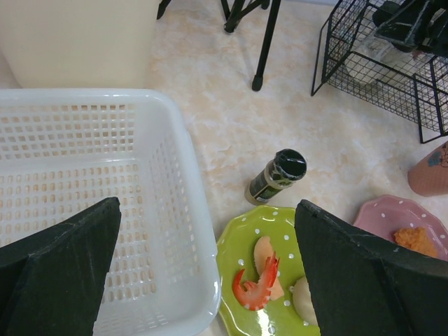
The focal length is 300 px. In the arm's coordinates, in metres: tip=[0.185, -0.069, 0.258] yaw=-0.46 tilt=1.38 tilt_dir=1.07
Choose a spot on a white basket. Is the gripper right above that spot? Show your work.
White basket: at (19, 154)
Going straight down, the gripper lands at: (156, 282)
Error right in the image ≈ -0.180 m
Error up in the image ≈ 0.135 m
Image right, in the arm's axes = (cos(yaw), sin(yaw)) = (cos(-0.46), sin(-0.46)) = (0.896, -0.444)
Image up, in the arm's axes = (-sin(yaw), cos(yaw)) = (0.444, 0.896)
Move = error right × image right + error up × image up = -0.180 × (0.896, -0.444) + 0.135 × (0.444, 0.896) = (-0.101, 0.201) m
Target = tip + move = (0.185, -0.069) + (-0.101, 0.201) = (0.084, 0.132) m
Length of the move = √((-0.101)² + 0.201²) = 0.225 m
Lined up (within 0.02 m)? 0.225 ≥ 0.02, so no
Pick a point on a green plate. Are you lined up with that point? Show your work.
Green plate: at (268, 220)
Going straight down, the gripper lands at: (156, 282)
Error right in the image ≈ 0.149 m
Error up in the image ≈ 0.086 m
Image right, in the arm's axes = (cos(yaw), sin(yaw)) = (cos(-0.46), sin(-0.46)) = (0.896, -0.444)
Image up, in the arm's axes = (-sin(yaw), cos(yaw)) = (0.444, 0.896)
Move = error right × image right + error up × image up = 0.149 × (0.896, -0.444) + 0.086 × (0.444, 0.896) = (0.172, 0.011) m
Target = tip + move = (0.185, -0.069) + (0.172, 0.011) = (0.357, -0.058) m
Length of the move = √(0.172² + 0.011²) = 0.172 m
Lined up (within 0.02 m)? 0.172 ≥ 0.02, so no
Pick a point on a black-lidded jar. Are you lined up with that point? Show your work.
Black-lidded jar: at (285, 171)
Going straight down, the gripper lands at: (156, 282)
Error right in the image ≈ 0.130 m
Error up in the image ≈ 0.112 m
Image right, in the arm's axes = (cos(yaw), sin(yaw)) = (cos(-0.46), sin(-0.46)) = (0.896, -0.444)
Image up, in the arm's axes = (-sin(yaw), cos(yaw)) = (0.444, 0.896)
Move = error right × image right + error up × image up = 0.130 × (0.896, -0.444) + 0.112 × (0.444, 0.896) = (0.166, 0.043) m
Target = tip + move = (0.185, -0.069) + (0.166, 0.043) = (0.351, -0.026) m
Length of the move = √(0.166² + 0.043²) = 0.171 m
Lined up (within 0.02 m)? 0.171 ≥ 0.02, so no
